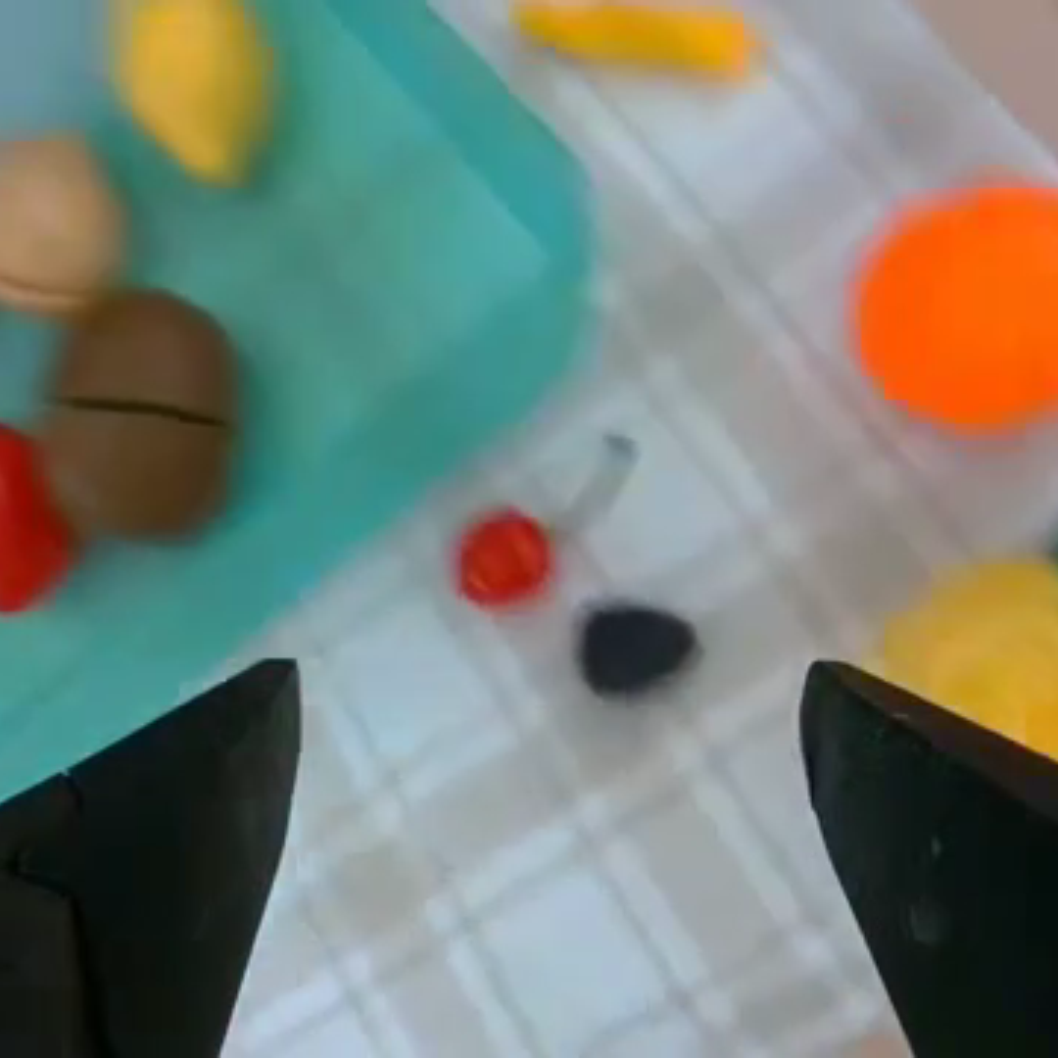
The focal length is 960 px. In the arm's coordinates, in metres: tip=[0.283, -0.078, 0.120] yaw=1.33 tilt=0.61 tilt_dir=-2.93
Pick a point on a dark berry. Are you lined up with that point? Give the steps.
Dark berry: pixel (639, 648)
Where the gripper would land if lowered straight down: (667, 715)
Error right in the image ≈ -0.004 m
Error up in the image ≈ 0.015 m
Image right, in the arm's axes = (cos(yaw), sin(yaw)) = (cos(1.33), sin(1.33)) = (0.238, 0.971)
Image up, in the arm's axes = (-sin(yaw), cos(yaw)) = (-0.971, 0.238)
Move = error right × image right + error up × image up = -0.004 × (0.238, 0.971) + 0.015 × (-0.971, 0.238) = (-0.016, 0.000) m
Target = tip + move = (0.283, -0.078) + (-0.016, 0.000) = (0.267, -0.078) m
Distance to move = √((-0.016)² + 0.000²) = 0.016 m
Lined up (within 0.02 m)? 0.016 < 0.02, so yes
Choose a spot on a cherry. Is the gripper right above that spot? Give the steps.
Cherry: pixel (506, 553)
Where the gripper would land if lowered straight down: (667, 715)
Error right in the image ≈ -0.034 m
Error up in the image ≈ 0.037 m
Image right, in the arm's axes = (cos(yaw), sin(yaw)) = (cos(1.33), sin(1.33)) = (0.238, 0.971)
Image up, in the arm's axes = (-sin(yaw), cos(yaw)) = (-0.971, 0.238)
Move = error right × image right + error up × image up = -0.034 × (0.238, 0.971) + 0.037 × (-0.971, 0.238) = (-0.044, -0.024) m
Target = tip + move = (0.283, -0.078) + (-0.044, -0.024) = (0.239, -0.102) m
Distance to move = √((-0.044)² + (-0.024)²) = 0.050 m
Lined up (within 0.02 m)? 0.050 ≥ 0.02, so no
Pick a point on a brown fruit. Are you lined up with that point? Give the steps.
Brown fruit: pixel (142, 409)
Where the gripper would land if lowered straight down: (667, 715)
Error right in the image ≈ -0.114 m
Error up in the image ≈ 0.072 m
Image right, in the arm's axes = (cos(yaw), sin(yaw)) = (cos(1.33), sin(1.33)) = (0.238, 0.971)
Image up, in the arm's axes = (-sin(yaw), cos(yaw)) = (-0.971, 0.238)
Move = error right × image right + error up × image up = -0.114 × (0.238, 0.971) + 0.072 × (-0.971, 0.238) = (-0.097, -0.094) m
Target = tip + move = (0.283, -0.078) + (-0.097, -0.094) = (0.186, -0.172) m
Distance to move = √((-0.097)² + (-0.094)²) = 0.135 m
Lined up (within 0.02 m)? 0.135 ≥ 0.02, so no
